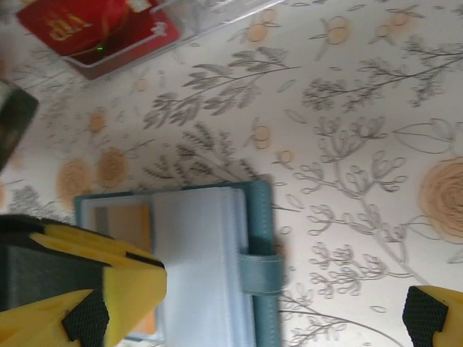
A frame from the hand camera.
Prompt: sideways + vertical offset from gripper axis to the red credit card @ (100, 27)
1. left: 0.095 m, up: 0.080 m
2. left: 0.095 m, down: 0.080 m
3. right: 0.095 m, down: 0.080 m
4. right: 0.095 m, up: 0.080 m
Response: 1.

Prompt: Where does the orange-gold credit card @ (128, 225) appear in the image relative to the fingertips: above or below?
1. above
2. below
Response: 1.

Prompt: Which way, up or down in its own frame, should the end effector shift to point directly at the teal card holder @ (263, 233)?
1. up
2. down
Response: 2.

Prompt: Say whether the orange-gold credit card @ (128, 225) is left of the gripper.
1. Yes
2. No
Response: 1.

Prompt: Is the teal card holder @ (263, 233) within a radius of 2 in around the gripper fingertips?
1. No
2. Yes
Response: 1.

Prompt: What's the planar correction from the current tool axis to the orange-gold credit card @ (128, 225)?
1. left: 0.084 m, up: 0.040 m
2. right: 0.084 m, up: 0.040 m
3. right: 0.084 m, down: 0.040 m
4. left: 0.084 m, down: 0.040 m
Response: 4.

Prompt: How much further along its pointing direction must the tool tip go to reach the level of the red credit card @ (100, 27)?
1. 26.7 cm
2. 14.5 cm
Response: 2.

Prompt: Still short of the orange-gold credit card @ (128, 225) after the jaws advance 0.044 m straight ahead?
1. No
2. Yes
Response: 2.

